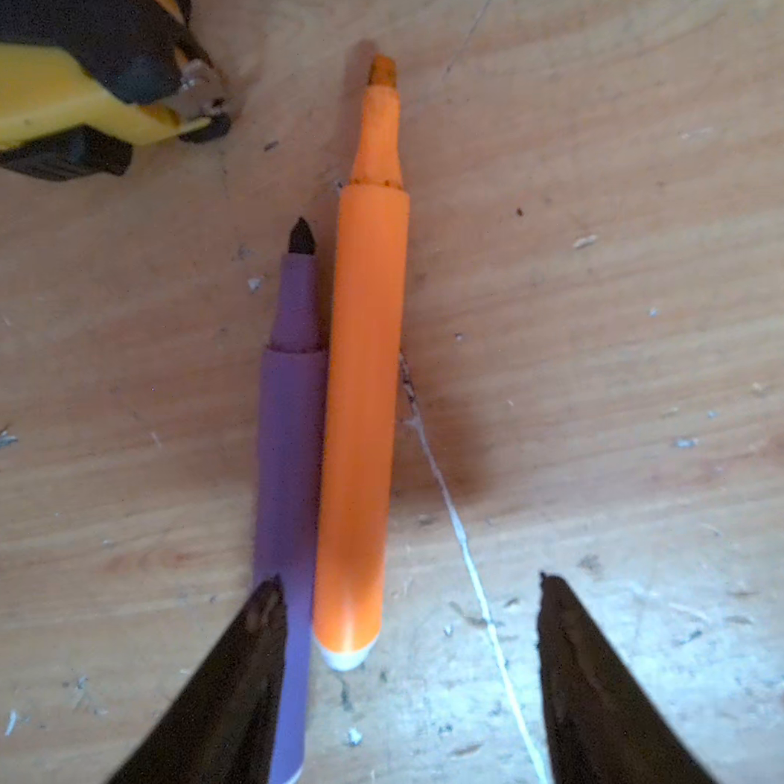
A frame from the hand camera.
Prompt: what is distance of the orange pen @ (367, 313) to the camera
Response: 4.2 in

Prompt: What's the minimum gripper opening that fits around the orange pen @ (367, 313)?
Response: 0.6 in

Prompt: Taking depth into account, what's the distance between the purple pen @ (292, 363) and the orange pen @ (367, 313)?
Response: 0.7 in

Prompt: At what distance from the camera does the purple pen @ (292, 363) appear?
Response: 4.2 in

